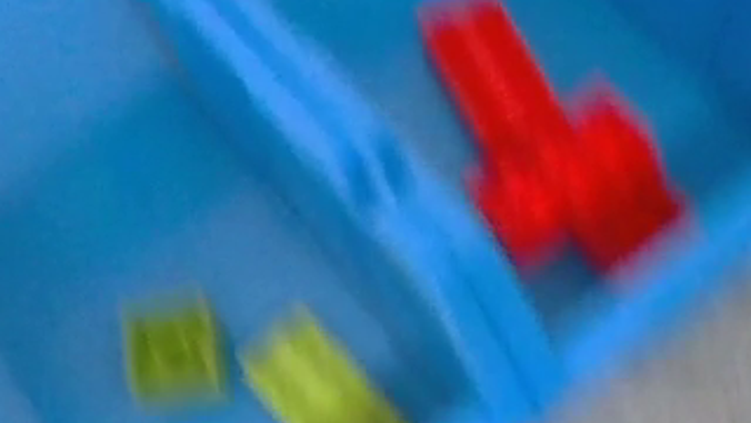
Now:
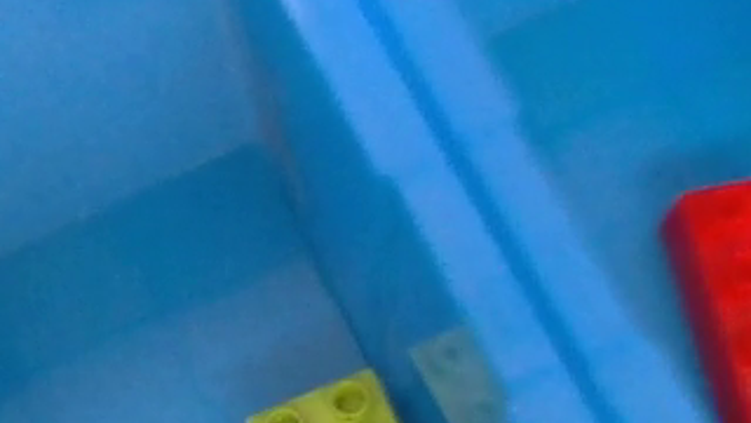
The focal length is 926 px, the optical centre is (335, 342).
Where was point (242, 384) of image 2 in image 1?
[189, 209]
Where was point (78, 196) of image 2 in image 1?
[67, 126]
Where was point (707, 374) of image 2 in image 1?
[464, 125]
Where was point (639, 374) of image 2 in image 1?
[303, 56]
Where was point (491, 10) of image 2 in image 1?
out of view
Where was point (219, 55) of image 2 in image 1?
[122, 12]
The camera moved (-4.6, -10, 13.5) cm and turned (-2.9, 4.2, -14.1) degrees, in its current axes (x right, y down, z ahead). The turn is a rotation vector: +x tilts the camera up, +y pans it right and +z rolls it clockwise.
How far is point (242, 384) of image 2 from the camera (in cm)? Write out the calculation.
In image 1: (189, 209)
Lens distortion: small
With the camera's turn undone = (189, 209) rotated by (2.9, -4.2, 14.1) degrees = (161, 118)
Shift in y = 118 - 384 = -266 px
Pixels from centre = 118 - 342 = -224 px
Depth = (focal length * move down - pixels from centre * move ahead) / shift = (926 * (-10) - (-224) * 13.5) / (-266) = (-9260 - (-3024)) / (-266) = -6236 / (-266) = 23.4 cm
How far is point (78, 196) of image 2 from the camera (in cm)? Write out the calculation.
In image 1: (67, 126)
Lens distortion: small
With the camera's turn undone = (67, 126) rotated by (2.9, -4.2, 14.1) degrees = (57, 1)
Shift in y = 1 - 196 = -195 px
Pixels from centre = 1 - 342 = -341 px
Depth = (focal length * move down - pixels from centre * move ahead) / shift = (926 * (-10) - (-341) * 13.5) / (-195) = (-9260 - (-4603.5)) / (-195) = -4656.5 / (-195) = 23.9 cm
